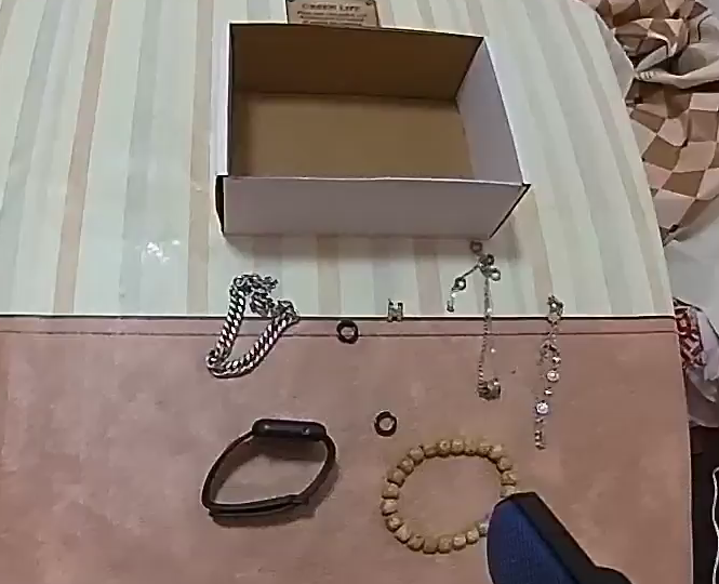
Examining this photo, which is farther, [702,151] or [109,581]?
[702,151]

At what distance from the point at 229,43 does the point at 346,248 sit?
148 mm

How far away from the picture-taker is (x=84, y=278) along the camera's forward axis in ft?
1.260

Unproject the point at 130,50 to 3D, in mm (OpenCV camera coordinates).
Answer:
(-167, -185, 457)

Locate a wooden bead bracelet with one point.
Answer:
(445, 490)

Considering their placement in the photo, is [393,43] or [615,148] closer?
[393,43]

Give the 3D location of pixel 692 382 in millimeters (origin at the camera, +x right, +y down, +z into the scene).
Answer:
(456, 115, 811)

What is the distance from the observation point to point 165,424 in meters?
0.360

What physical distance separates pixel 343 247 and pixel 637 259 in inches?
8.78

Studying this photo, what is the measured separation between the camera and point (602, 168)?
49.1 centimetres

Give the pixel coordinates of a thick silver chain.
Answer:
(250, 323)

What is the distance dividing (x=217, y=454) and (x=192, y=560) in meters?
0.062

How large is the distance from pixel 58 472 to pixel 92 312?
0.100 m

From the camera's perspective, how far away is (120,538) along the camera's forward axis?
0.330 m

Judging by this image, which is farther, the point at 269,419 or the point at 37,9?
the point at 37,9

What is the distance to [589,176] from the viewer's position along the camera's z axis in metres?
0.485

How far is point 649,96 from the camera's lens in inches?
35.21

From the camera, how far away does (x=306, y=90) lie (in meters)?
0.458

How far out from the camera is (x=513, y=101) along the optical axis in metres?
0.499

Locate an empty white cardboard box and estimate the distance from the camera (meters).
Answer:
[358, 209], 0.391 meters

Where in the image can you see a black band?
[270, 485]
